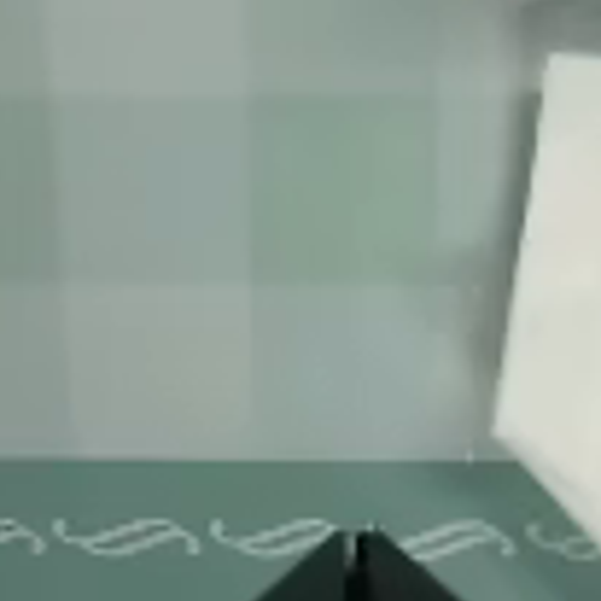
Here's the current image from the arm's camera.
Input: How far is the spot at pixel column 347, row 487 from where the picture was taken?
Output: 30.9 centimetres.
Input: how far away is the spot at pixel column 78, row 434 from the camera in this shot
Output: 30.8 centimetres.
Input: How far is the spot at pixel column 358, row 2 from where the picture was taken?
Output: 27.9 centimetres.
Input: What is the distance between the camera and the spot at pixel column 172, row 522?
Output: 31.4 centimetres.
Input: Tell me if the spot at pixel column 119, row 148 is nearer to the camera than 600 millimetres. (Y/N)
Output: Y.
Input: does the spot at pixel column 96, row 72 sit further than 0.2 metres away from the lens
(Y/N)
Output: Y.
